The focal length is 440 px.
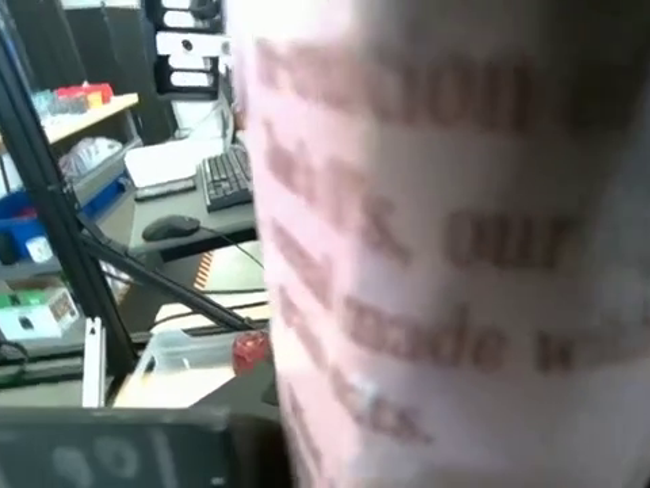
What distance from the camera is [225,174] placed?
134.6 cm

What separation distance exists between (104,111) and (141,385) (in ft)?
8.896

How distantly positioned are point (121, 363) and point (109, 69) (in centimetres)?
401.1

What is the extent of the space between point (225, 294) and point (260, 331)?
0.725ft

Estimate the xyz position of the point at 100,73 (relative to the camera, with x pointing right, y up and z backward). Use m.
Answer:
(-1.962, 1.490, -3.941)

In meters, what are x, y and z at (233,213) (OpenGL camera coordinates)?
(-0.231, 0.077, -1.136)

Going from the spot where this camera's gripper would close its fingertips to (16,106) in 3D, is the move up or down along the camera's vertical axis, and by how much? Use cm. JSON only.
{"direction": "up", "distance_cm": 17.6}

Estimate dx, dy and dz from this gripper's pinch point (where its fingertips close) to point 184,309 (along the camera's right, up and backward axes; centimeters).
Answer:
(-26.2, -9.7, -68.1)

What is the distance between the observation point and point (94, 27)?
151.44 inches

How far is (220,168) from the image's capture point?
1401mm

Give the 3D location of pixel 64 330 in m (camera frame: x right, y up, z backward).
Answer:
(-1.547, -0.512, -2.676)

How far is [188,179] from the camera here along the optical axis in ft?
4.711

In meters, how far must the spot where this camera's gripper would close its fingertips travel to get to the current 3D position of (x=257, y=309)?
0.699

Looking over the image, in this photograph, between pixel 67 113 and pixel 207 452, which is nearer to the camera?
pixel 207 452

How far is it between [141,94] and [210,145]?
117.30 inches

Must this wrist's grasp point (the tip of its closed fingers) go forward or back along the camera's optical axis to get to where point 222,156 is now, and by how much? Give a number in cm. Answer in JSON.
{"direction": "forward", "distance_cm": 142.4}

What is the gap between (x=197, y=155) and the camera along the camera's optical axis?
5.054 ft

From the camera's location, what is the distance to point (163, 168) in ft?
4.855

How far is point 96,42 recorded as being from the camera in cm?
387.1

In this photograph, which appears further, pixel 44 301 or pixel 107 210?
pixel 107 210

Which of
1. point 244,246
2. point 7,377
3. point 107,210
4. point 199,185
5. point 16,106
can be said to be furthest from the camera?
point 107,210

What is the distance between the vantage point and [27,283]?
2716 mm

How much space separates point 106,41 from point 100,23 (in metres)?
0.141

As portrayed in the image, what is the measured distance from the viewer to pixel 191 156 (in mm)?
1524

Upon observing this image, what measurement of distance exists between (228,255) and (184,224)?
125 millimetres

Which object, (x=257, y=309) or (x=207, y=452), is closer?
(x=207, y=452)

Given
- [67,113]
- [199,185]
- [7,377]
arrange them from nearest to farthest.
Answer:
[7,377], [199,185], [67,113]
